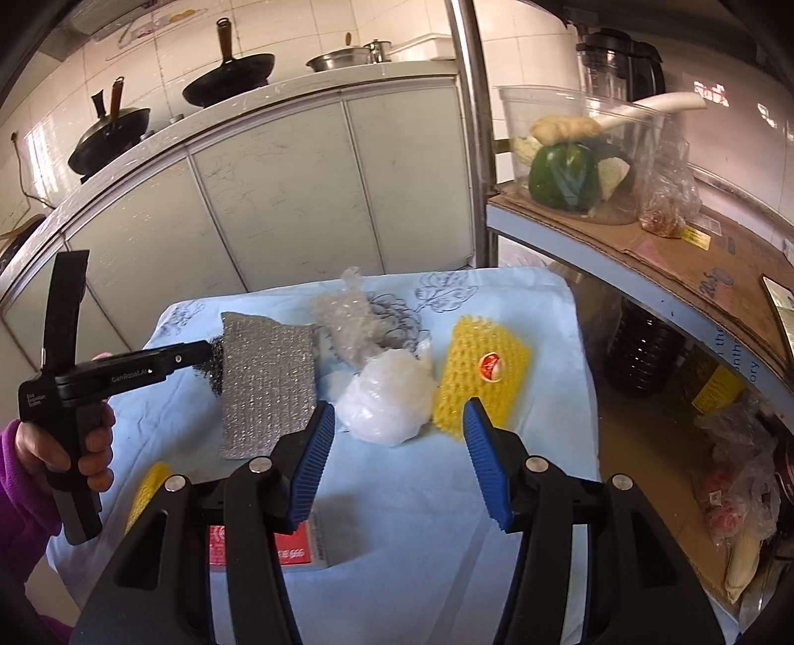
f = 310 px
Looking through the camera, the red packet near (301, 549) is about 124 mm away.
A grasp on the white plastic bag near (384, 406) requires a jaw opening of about 66 mm.
